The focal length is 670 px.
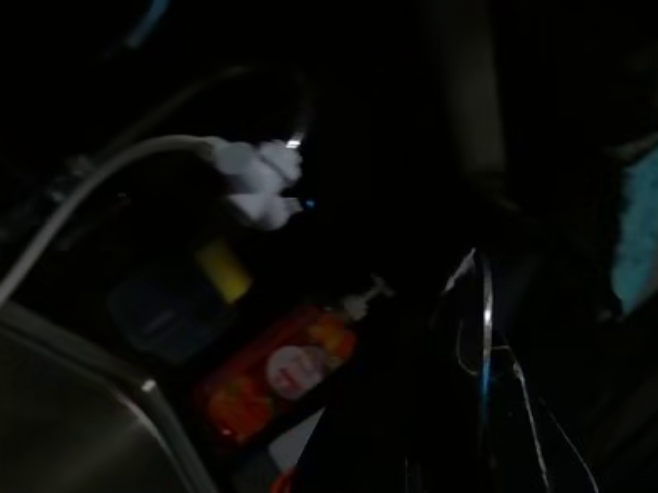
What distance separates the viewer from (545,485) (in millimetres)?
67

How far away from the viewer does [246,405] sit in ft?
2.625

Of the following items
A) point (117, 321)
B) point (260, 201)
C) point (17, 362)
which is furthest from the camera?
point (117, 321)

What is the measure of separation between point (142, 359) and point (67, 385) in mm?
121

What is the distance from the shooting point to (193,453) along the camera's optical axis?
2.389 feet

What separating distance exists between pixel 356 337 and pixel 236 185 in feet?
1.371

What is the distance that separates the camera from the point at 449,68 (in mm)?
816

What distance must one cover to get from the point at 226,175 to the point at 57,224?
0.164 m

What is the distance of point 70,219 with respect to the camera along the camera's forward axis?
0.564 metres

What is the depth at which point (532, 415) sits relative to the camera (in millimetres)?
74

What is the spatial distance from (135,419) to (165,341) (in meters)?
0.108

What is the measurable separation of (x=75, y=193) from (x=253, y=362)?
1.130 feet

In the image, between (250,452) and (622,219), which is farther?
(250,452)

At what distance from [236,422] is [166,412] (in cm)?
9.0

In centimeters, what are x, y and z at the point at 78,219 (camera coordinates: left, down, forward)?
(21.0, -2.2, 56.6)

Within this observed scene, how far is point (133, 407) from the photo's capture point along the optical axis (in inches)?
28.36

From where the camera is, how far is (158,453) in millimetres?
710

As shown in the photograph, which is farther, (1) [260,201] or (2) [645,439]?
(2) [645,439]

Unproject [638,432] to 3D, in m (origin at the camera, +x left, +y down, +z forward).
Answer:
(-0.429, 0.258, 0.881)

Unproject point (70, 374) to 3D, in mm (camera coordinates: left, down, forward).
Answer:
(252, 125, 656)

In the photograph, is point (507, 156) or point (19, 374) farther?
point (507, 156)

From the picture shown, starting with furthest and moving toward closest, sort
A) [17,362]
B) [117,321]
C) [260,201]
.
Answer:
1. [117,321]
2. [17,362]
3. [260,201]

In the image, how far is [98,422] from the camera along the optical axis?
2.297 feet
